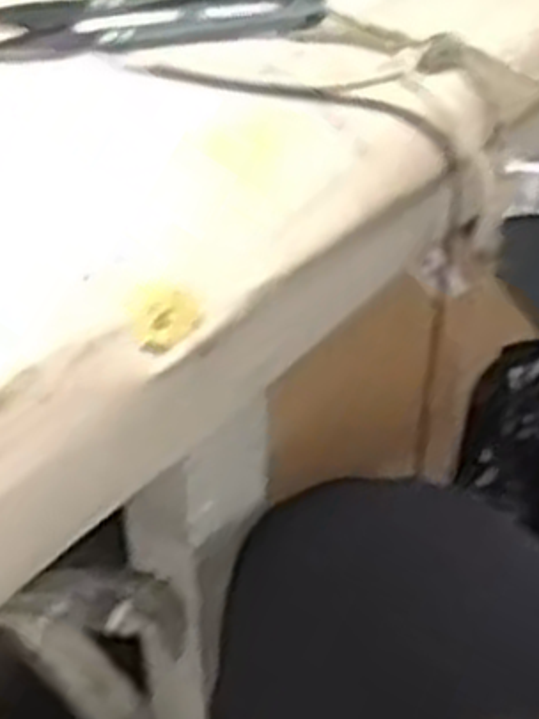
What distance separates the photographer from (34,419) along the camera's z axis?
0.34 metres

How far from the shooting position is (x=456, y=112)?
1.289 ft

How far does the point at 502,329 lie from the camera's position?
3.954 feet

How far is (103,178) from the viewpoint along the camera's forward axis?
0.37m

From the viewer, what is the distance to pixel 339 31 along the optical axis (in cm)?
40.2

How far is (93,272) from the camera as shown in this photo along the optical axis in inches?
13.47

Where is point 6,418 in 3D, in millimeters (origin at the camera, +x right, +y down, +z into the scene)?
(-61, 13, 330)

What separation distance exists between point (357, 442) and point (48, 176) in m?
0.77

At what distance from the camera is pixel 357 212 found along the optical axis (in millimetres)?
391

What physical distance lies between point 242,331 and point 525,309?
865mm

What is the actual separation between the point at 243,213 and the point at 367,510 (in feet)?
0.56

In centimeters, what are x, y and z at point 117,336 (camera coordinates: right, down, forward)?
(-3.7, -0.6, 34.1)

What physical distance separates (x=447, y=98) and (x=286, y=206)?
0.187ft

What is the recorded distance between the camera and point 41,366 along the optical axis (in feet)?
1.09

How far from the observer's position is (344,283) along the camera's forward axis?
1.332ft

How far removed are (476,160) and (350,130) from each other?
0.04m

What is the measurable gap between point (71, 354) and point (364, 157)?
0.348 feet

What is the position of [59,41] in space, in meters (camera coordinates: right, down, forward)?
(-0.060, -0.090, 0.392)
